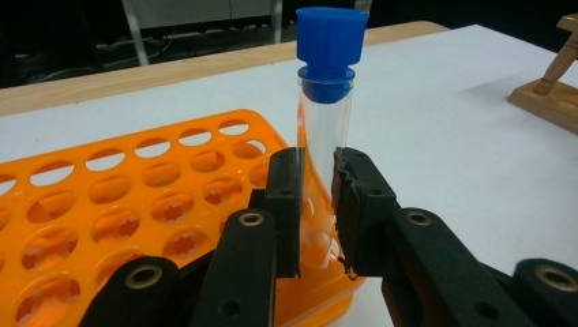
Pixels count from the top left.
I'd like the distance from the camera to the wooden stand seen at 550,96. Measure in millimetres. 299 millimetres
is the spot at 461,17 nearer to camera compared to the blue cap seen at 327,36 nope
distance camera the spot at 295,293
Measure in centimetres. 9.2 centimetres
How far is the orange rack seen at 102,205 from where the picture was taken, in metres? 0.126 metres
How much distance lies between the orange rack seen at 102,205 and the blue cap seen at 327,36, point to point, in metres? 0.119 metres
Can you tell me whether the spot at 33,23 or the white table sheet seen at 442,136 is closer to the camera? the white table sheet seen at 442,136
